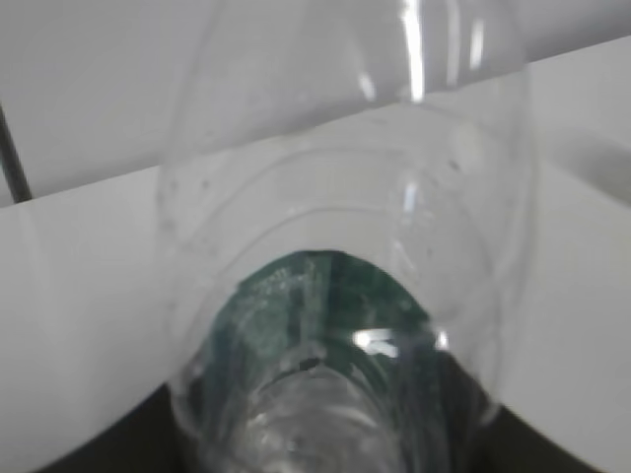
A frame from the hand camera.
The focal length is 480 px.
the bottle at <345, 197> depth value	28.0 cm
the point at <531, 250> depth value	25.7 cm
the bottle at <345, 197> → the point at <252, 144> length	7.6 cm
